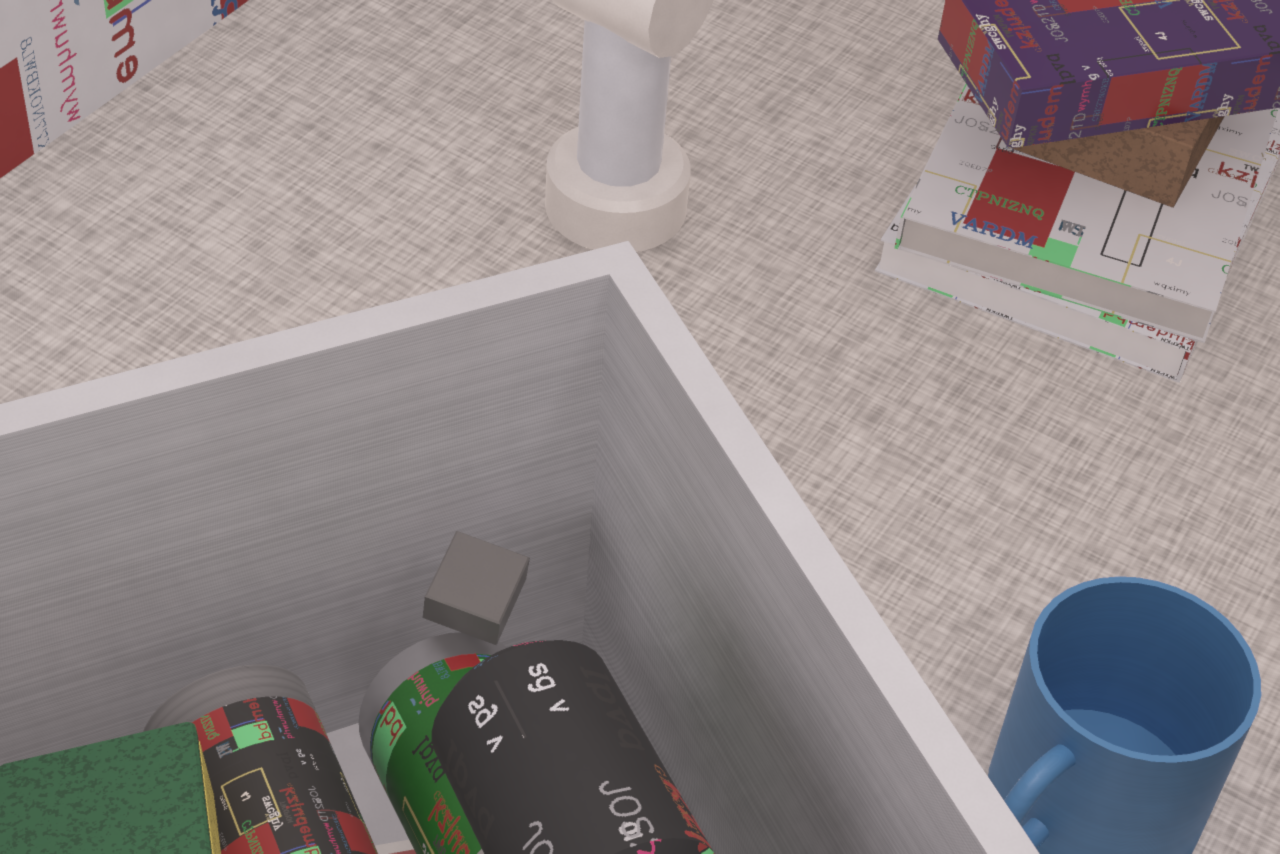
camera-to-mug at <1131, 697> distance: 90.1 cm.
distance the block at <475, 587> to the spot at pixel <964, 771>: 22.8 cm.
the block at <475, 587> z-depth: 78.8 cm.
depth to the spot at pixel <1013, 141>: 104.3 cm.
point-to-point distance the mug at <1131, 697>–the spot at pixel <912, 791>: 28.8 cm.
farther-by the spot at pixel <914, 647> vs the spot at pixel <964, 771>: 31.1 cm.
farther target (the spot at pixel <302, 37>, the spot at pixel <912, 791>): The spot at pixel <302, 37>.
